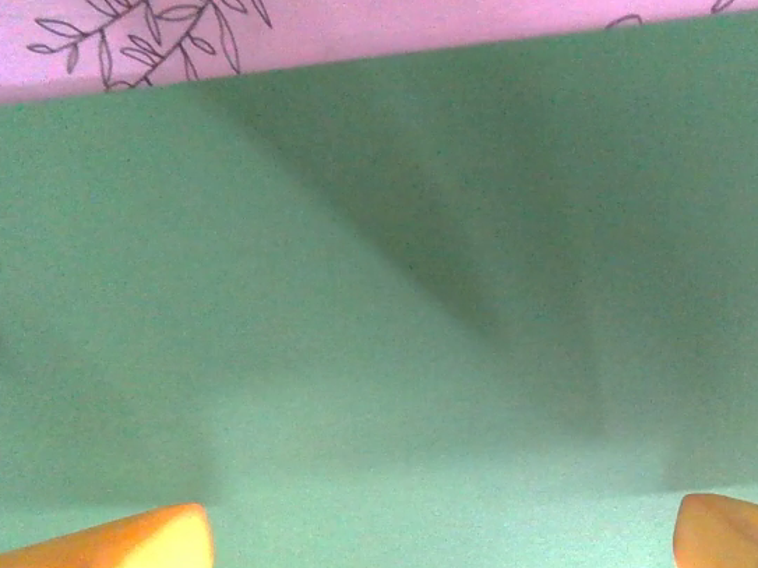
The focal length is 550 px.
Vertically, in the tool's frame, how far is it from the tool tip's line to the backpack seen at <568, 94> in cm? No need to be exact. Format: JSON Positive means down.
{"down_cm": null}
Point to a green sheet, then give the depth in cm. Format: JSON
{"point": [399, 342], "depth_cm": 9}
